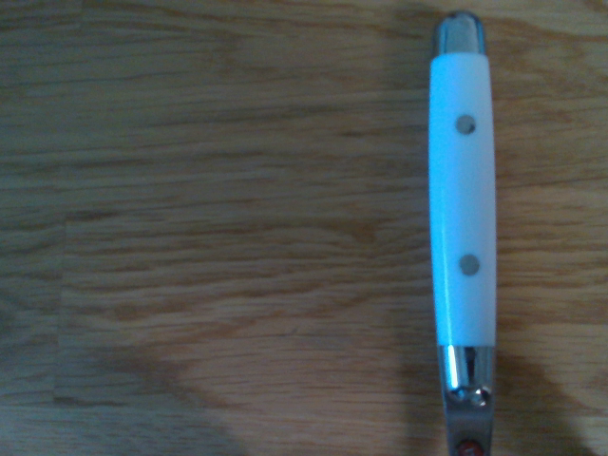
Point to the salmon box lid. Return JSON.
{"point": null}
Can you see a white handle? Return JSON.
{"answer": true}
Report the depth value at the surface at [585, 166]. Measure in inches. Return JSON.
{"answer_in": 6.1}
